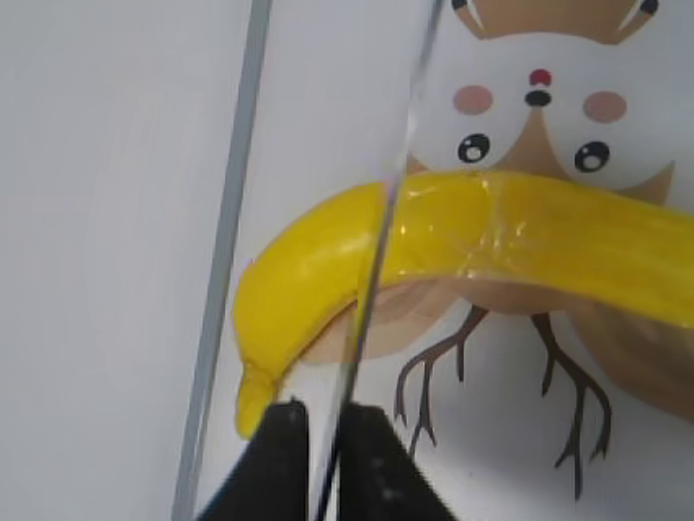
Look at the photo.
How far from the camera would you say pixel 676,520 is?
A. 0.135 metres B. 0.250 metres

B

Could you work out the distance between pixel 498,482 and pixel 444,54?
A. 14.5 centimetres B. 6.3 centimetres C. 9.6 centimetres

A

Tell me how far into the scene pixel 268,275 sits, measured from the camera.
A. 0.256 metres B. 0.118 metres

A

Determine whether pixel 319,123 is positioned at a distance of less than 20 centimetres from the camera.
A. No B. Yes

A

